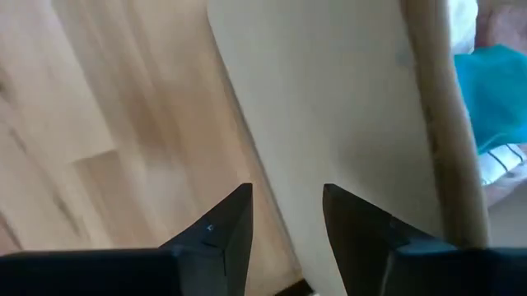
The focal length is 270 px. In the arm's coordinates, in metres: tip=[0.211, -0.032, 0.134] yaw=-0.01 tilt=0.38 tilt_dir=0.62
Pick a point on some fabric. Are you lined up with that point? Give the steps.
Fabric: pixel (491, 70)
Going straight down, the gripper lands at: (230, 147)
Gap right in the picture ≈ 0.161 m
Gap up in the picture ≈ 0.063 m
Picture right, in the arm's axes = (cos(yaw), sin(yaw)) = (cos(-0.01), sin(-0.01)) = (1.000, -0.010)
Picture up, in the arm's axes = (-sin(yaw), cos(yaw)) = (0.010, 1.000)
Move = gap right × picture right + gap up × picture up = 0.161 × (1.000, -0.010) + 0.063 × (0.010, 1.000) = (0.162, 0.061) m
New position = tip + move = (0.211, -0.032) + (0.162, 0.061) = (0.373, 0.029) m
Length of the move = √(0.162² + 0.061²) = 0.173 m
Lined up (within 0.02 m)? 0.173 ≥ 0.02, so no
